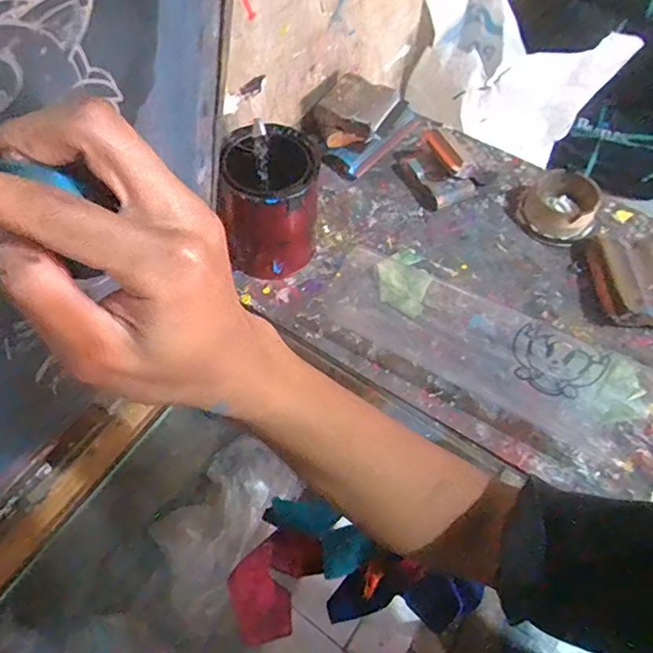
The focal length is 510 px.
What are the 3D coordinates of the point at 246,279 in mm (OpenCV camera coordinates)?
(-96, -56, 604)

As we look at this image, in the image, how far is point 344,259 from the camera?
2.069ft

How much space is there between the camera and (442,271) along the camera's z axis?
2.053ft

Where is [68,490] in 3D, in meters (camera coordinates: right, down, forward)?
(-0.261, 0.167, 0.515)

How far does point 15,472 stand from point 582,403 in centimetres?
54.7

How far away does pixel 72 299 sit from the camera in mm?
177

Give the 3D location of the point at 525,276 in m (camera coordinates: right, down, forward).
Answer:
(0.245, -0.061, 0.626)

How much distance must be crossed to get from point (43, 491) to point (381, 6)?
729 mm

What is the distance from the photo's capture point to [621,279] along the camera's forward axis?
1.973ft

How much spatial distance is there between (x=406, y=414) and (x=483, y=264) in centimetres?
22.3

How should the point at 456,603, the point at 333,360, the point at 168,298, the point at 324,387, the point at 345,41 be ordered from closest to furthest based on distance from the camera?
the point at 168,298 → the point at 324,387 → the point at 456,603 → the point at 333,360 → the point at 345,41

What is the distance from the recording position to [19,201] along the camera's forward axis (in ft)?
0.516

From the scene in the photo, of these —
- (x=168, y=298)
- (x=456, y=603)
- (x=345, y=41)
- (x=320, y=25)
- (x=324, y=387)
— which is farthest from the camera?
(x=345, y=41)

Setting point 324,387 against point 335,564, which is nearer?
point 324,387

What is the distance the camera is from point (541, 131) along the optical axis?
1.067 meters

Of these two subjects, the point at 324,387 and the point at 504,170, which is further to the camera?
the point at 504,170

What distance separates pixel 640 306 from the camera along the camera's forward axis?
0.584 meters

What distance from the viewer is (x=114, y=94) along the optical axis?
0.224 metres

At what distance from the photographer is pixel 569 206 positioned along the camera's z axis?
668 mm

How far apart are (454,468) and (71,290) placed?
0.881ft

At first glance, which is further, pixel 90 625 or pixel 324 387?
pixel 90 625

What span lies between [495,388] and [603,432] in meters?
0.116

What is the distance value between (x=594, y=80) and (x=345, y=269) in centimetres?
62.9
